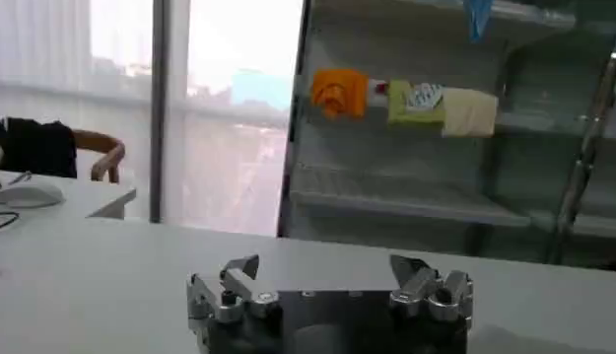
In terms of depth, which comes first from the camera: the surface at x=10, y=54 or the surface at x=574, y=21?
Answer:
surface at x=574, y=21
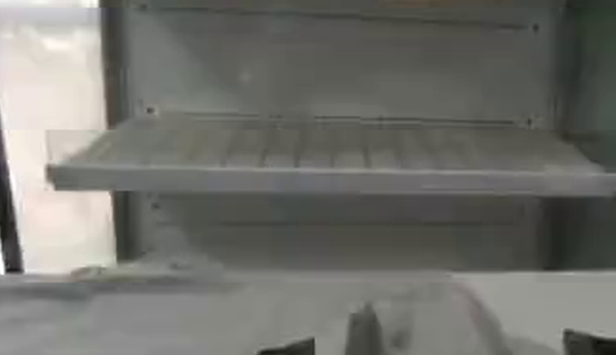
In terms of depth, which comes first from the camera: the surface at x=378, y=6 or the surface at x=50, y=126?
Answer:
surface at x=378, y=6
